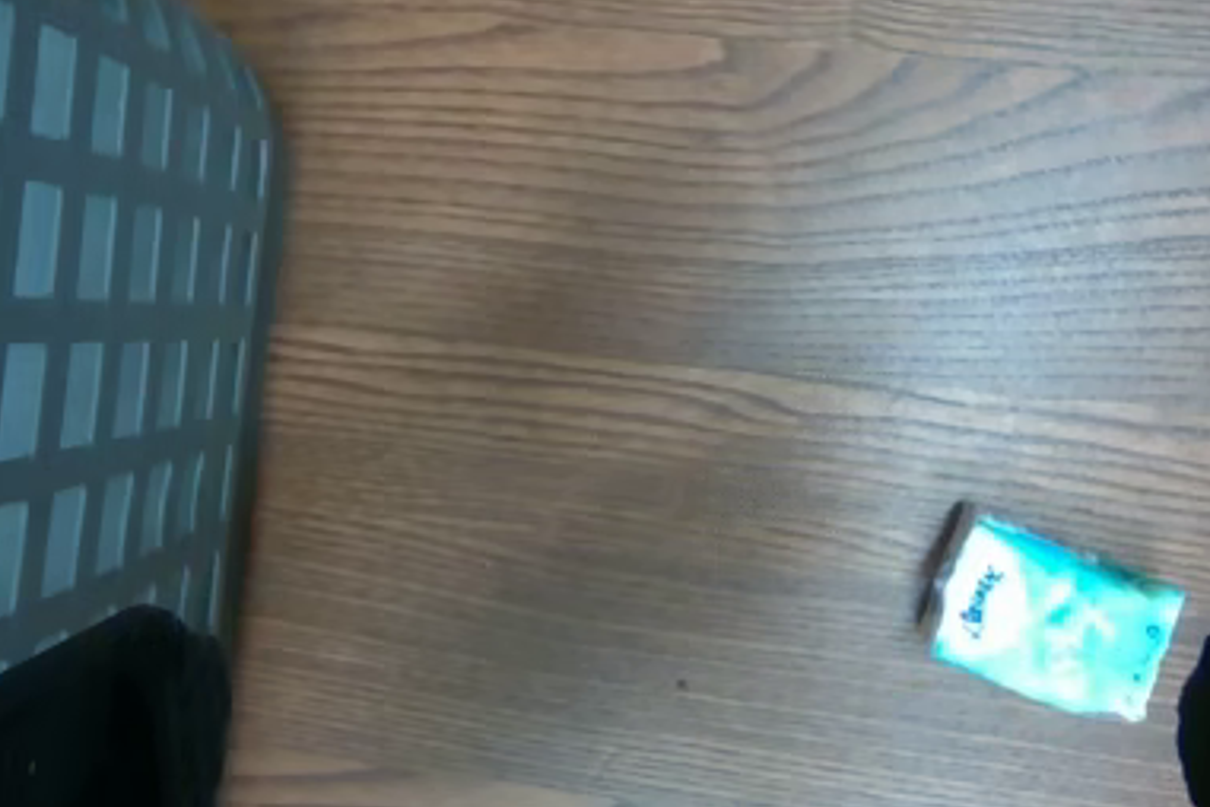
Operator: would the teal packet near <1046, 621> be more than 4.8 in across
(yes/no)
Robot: No
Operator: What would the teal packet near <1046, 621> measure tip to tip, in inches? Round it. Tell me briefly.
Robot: Roughly 3 in.
